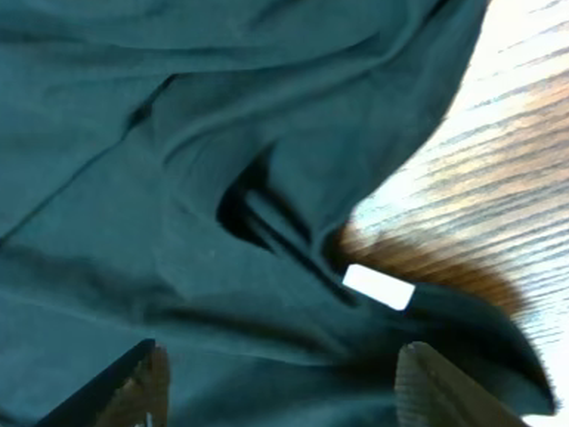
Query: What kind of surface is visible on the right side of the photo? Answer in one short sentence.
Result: It is a brown surface with a wood-grain look.
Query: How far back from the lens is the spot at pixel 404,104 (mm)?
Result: 192 millimetres.
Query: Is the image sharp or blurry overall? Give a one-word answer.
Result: Blurry
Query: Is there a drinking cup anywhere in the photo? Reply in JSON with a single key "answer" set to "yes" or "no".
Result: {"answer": "no"}
